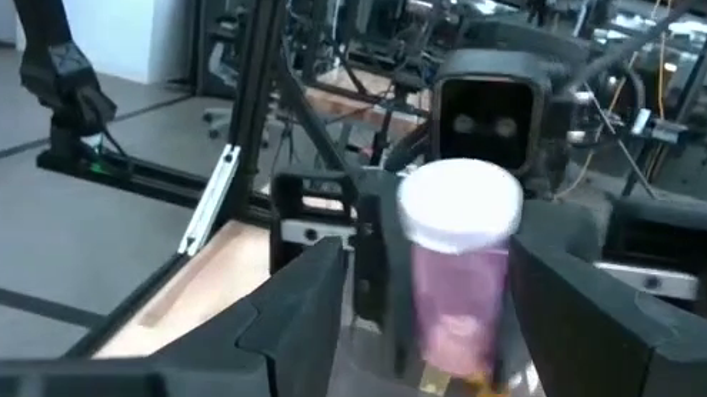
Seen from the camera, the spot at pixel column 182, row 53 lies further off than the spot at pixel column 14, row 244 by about two hundred fifty-five centimetres.
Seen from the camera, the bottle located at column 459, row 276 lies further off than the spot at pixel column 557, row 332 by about three centimetres.
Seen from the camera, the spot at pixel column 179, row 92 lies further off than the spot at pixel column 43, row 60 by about three hundred seventy-eight centimetres.
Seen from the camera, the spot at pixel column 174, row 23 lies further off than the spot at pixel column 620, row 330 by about four hundred eighteen centimetres.
